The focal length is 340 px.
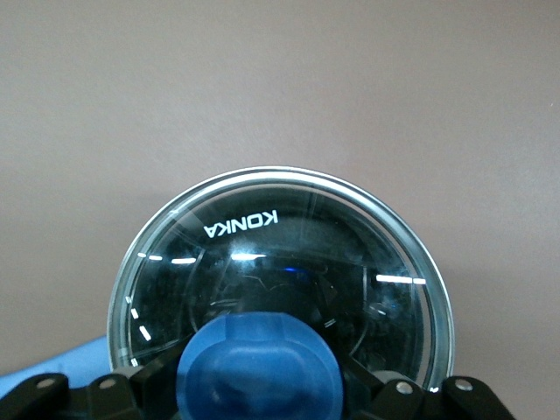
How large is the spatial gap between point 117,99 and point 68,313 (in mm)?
178

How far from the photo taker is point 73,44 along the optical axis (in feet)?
0.873

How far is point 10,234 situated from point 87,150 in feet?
0.308

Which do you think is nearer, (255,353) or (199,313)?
(255,353)

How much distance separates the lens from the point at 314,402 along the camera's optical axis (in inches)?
4.55

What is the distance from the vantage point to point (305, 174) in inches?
6.65

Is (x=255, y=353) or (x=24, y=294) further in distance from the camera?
(x=24, y=294)

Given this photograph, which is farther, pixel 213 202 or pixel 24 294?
pixel 24 294

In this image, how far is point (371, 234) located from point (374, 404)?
3.38 inches

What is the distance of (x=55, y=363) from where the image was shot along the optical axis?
0.203m

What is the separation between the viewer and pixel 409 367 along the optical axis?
0.166 metres

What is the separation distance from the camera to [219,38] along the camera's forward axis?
264 millimetres

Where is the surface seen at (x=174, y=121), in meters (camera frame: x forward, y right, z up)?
(0.267, -0.085, 0.073)

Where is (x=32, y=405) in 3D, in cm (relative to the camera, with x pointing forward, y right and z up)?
(9.3, -6.9, -5.3)

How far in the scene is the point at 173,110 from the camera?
0.875 ft

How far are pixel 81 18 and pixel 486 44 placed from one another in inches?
12.52

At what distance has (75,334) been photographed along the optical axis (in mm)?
274

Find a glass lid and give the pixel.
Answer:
[289, 254]
